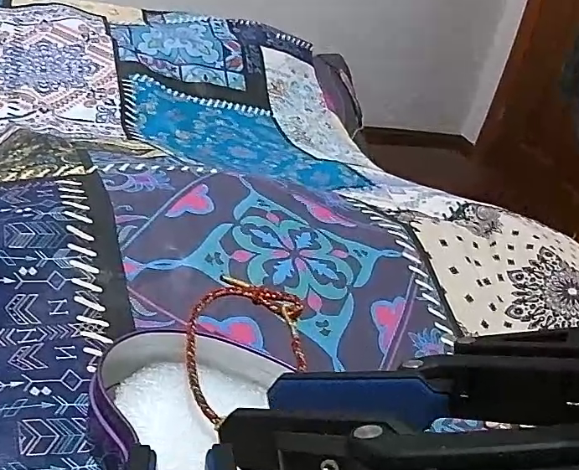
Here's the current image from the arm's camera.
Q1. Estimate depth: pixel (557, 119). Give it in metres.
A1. 1.858 metres

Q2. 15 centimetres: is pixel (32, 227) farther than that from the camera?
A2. Yes

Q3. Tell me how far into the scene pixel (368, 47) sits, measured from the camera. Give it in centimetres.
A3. 180.8 centimetres

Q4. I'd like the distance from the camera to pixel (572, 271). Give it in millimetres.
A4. 364 millimetres

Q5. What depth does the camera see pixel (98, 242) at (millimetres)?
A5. 245 millimetres

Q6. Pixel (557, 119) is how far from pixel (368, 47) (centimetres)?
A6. 81.0 centimetres

